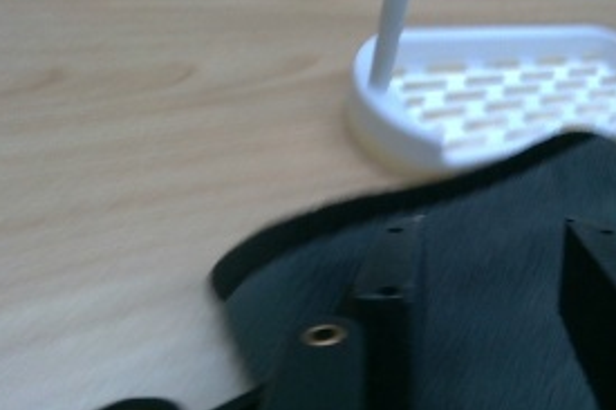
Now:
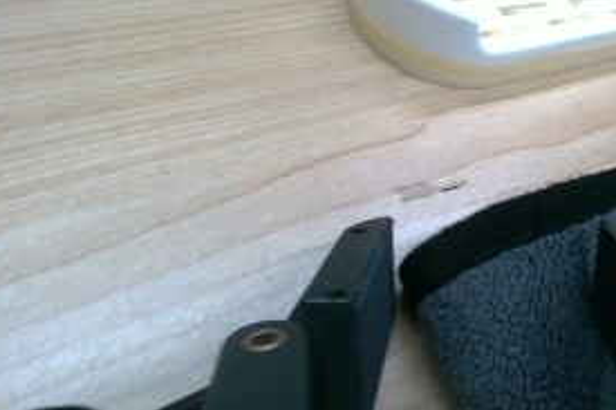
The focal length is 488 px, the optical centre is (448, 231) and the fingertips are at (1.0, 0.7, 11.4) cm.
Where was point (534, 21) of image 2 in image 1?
[492, 135]
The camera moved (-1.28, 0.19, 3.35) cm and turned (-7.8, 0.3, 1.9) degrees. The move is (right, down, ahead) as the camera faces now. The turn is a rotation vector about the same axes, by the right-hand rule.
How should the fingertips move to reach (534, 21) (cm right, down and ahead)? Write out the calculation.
Match in image 1: (492, 135)
Lens distortion: small
Corrected for the turn = (492, 135) rotated by (7.8, -0.3, -1.9) degrees = (487, 62)
Shift in x = 487 - 534 = -47 px
Pixels from centre = 487 - 448 = 39 px
Depth = (focal length * move right - pixels from centre * move ahead) / shift = (488 * (-1.28) - 39 * 3.35) / (-47) = (-624.64 - 130.65) / (-47) = -755.29 / (-47) = 16.1 cm
Right of the camera = (x - centre x) * depth / focal length = (534 - 448) * 16.1 / 488 = 2.8 cm
Down from the camera = (y - centre y) * depth / focal length = (21 - 231) * 16.1 / 488 = -6.9 cm
From the fingertips = (right, down, depth) - fingertips = (2.8, -6.9, 16.1) - (1.0, 0.7, 11.4) = (1.8, -7.6, 4.7) cm
If I closed now, would that point be between the fingertips? no
